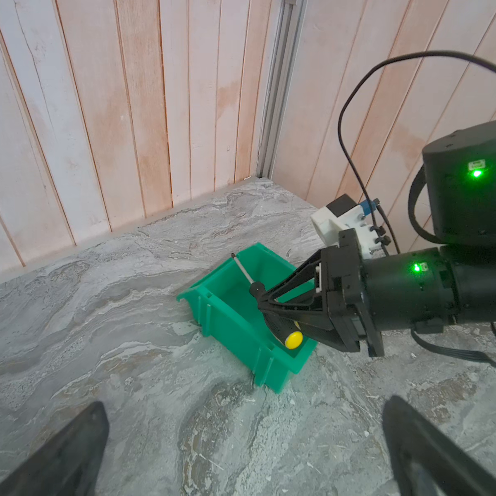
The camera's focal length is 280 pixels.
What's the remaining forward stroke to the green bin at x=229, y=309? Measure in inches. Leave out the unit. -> 7.2
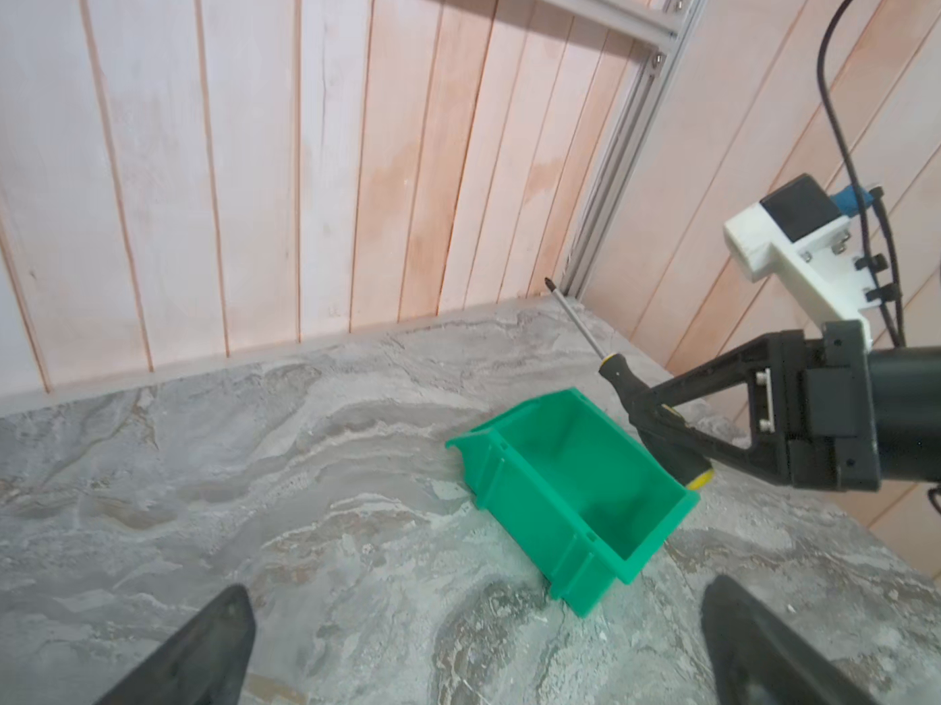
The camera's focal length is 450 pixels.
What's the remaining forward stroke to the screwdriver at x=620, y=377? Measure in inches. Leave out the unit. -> 6.3
